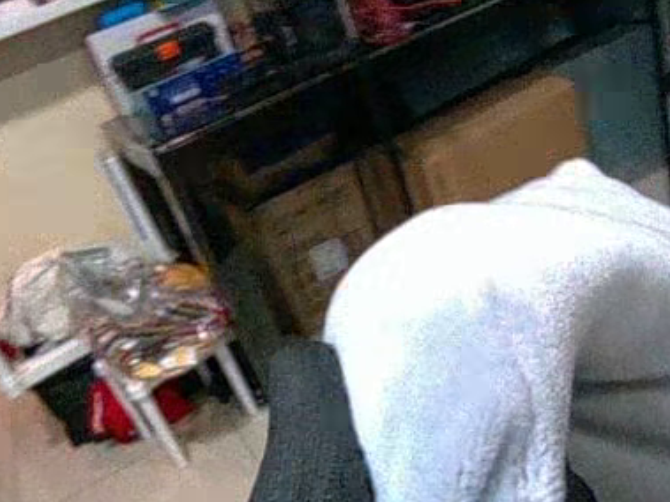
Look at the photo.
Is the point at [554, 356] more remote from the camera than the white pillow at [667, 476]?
No

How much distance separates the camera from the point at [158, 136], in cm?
140.4

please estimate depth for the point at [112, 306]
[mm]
1405

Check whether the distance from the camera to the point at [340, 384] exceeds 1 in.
Yes

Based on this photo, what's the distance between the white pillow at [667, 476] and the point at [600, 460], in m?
0.010

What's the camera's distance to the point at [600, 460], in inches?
3.6

